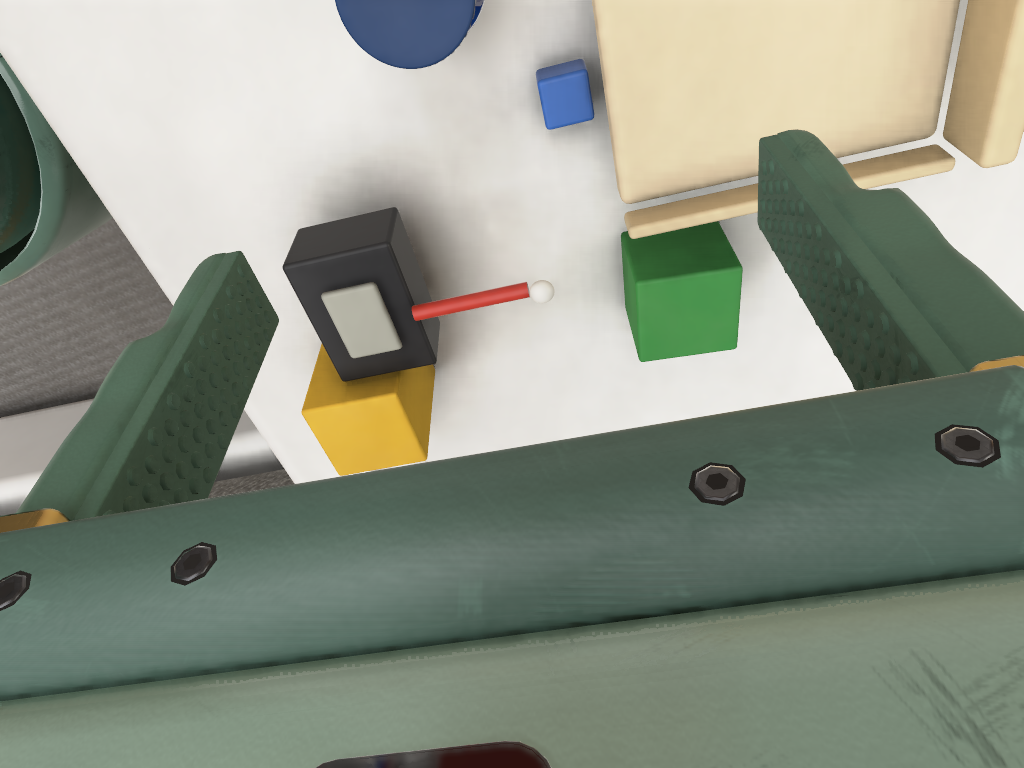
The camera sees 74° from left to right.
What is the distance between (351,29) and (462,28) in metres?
0.04

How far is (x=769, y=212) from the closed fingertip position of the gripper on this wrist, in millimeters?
56

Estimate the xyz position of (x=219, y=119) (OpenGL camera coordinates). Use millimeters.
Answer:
(-134, 122, -313)

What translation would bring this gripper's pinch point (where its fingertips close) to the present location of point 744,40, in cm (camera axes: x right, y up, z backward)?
(8.9, 9.5, -10.3)

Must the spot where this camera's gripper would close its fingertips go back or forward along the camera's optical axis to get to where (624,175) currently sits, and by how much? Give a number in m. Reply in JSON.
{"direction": "forward", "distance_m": 0.136}

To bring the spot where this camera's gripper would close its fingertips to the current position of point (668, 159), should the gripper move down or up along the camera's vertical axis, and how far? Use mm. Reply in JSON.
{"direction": "up", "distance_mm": 60}

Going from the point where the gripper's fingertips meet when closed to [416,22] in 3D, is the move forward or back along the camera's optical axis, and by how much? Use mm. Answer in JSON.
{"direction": "forward", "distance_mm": 67}

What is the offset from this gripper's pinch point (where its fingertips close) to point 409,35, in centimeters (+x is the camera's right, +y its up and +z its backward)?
(-3.0, 8.0, -6.9)

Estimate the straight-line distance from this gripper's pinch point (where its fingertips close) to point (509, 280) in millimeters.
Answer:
226

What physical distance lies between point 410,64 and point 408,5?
1.7 centimetres

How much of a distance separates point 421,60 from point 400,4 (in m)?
0.02

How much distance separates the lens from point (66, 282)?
1.17 meters

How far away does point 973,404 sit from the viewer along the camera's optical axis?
60 mm

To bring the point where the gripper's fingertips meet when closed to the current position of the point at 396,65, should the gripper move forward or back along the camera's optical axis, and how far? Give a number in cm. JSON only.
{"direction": "forward", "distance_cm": 7.5}

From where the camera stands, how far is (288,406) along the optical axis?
1.417ft

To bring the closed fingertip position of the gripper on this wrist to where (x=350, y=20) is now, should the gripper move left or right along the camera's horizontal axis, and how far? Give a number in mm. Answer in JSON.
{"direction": "left", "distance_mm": 48}

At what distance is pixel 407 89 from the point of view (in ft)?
1.00

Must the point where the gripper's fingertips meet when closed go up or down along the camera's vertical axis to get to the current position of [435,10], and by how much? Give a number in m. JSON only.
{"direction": "up", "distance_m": 0.085}

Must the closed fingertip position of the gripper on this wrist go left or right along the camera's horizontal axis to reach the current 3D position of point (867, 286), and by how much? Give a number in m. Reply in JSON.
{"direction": "right", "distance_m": 0.053}

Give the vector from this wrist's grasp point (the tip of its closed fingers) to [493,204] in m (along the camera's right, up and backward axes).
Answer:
(-0.006, 0.058, -0.195)
